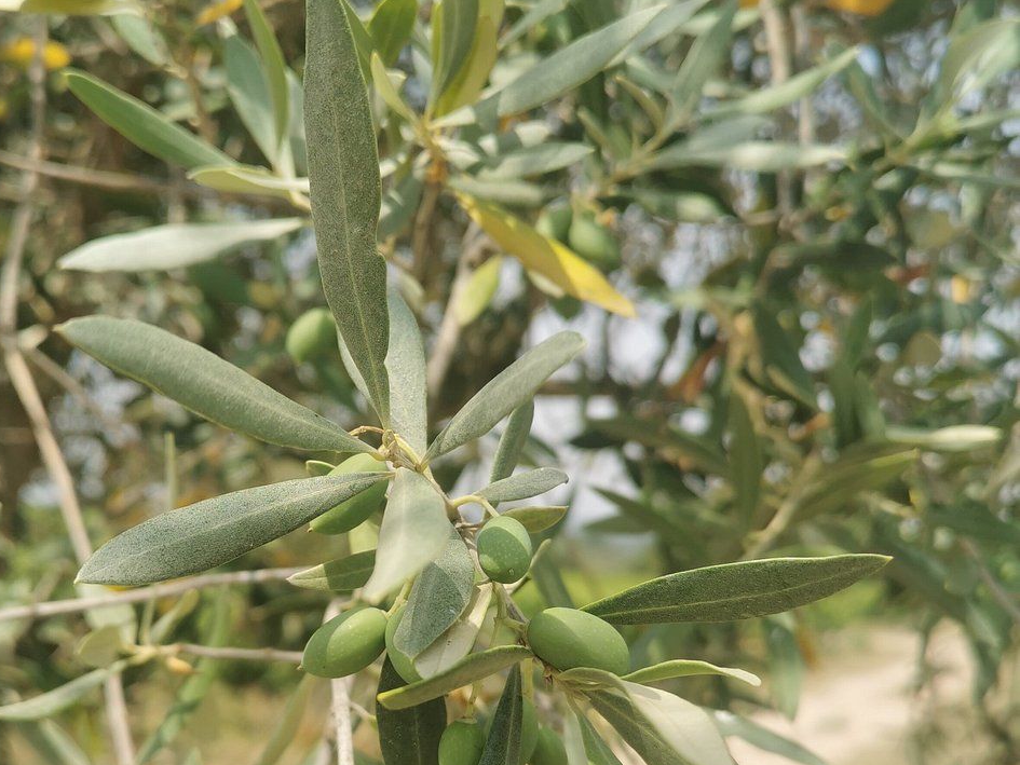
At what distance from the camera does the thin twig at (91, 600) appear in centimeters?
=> 40.3 cm
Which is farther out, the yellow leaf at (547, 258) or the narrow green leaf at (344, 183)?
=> the yellow leaf
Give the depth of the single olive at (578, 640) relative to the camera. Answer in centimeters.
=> 27.0 cm
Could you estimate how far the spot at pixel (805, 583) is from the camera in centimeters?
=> 27.1 cm
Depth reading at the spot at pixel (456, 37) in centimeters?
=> 35.2 cm
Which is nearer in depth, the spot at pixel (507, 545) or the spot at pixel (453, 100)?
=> the spot at pixel (507, 545)
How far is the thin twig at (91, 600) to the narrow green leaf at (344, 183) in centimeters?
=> 15.3 cm
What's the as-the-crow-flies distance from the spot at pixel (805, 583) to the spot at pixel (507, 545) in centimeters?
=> 4.3 cm
